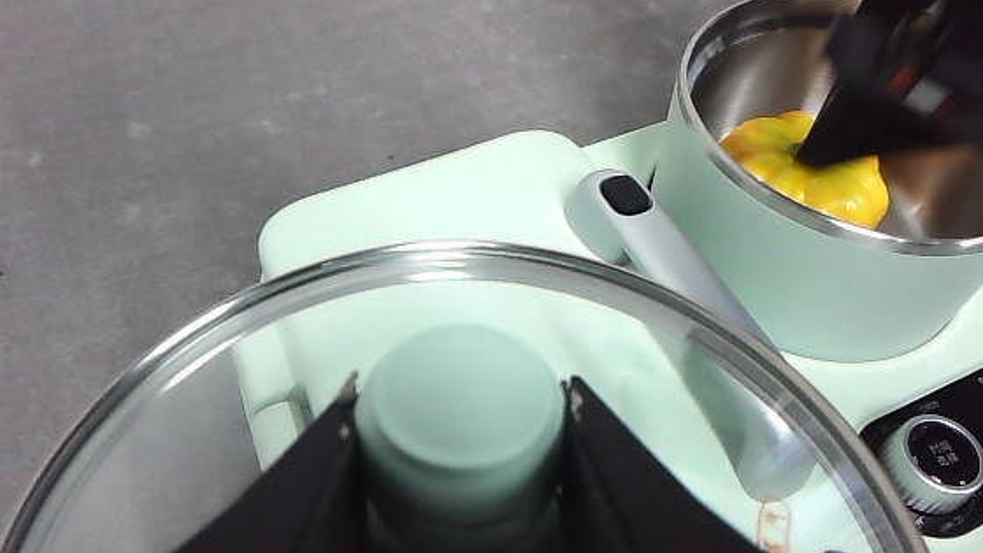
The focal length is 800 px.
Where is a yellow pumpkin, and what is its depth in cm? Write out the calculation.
Position in the image: (848, 192)
Opposite edges: (745, 122), (886, 211)
Size in pixels = √((886 - 745)² + (211 - 122)²) = 167 px
True size ≈ 7.4 cm
Distance from the camera = focal length × true size / size in pixels = 800 × 7.4 / 167 = 35.4 cm
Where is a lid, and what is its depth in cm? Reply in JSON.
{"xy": [209, 409], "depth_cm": 16.0}
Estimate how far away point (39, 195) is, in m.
0.485
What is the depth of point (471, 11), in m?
0.613
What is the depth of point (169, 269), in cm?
45.2
